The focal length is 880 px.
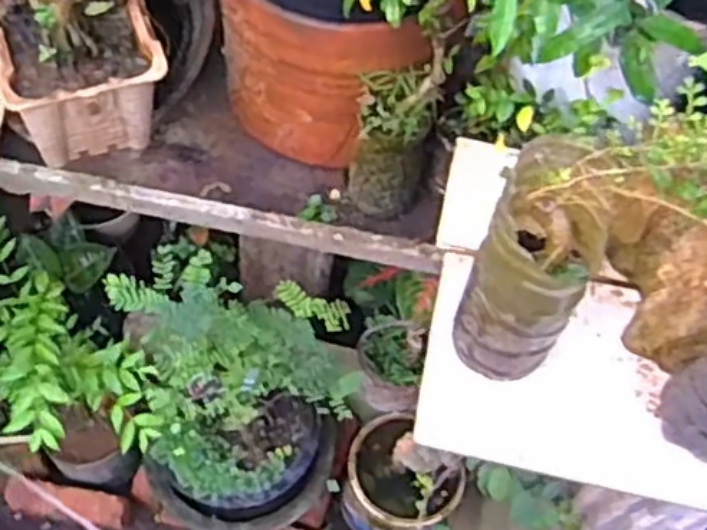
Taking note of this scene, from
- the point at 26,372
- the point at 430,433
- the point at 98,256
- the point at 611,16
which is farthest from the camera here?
the point at 98,256

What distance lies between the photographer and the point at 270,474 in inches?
47.44

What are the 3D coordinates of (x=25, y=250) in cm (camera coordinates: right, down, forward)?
(-53.9, -2.3, 140.5)

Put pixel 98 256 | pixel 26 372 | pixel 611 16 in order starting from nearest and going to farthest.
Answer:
pixel 611 16, pixel 26 372, pixel 98 256

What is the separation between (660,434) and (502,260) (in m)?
0.24

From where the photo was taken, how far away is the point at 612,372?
0.80 meters

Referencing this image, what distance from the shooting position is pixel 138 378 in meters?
1.11

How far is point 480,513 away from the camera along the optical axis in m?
1.42

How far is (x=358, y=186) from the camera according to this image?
3.574ft

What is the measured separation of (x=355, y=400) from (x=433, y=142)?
1.785 ft

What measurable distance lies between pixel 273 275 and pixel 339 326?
30.2 cm

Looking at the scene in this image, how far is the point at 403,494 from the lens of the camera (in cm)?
134.0

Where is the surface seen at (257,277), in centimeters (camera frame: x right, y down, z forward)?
(-16.2, 2.2, 145.4)

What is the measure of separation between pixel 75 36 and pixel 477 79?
44.5 cm

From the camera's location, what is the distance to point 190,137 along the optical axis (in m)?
1.17

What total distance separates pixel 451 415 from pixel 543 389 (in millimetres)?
86

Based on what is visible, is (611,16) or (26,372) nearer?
(611,16)

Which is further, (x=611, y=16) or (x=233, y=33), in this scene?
(x=233, y=33)

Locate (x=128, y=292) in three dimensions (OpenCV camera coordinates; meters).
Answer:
(-0.289, 0.035, 1.103)

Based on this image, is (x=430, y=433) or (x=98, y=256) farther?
(x=98, y=256)

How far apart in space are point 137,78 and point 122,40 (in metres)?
0.07

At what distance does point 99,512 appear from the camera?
1.39 m

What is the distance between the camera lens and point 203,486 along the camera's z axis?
117.8 cm
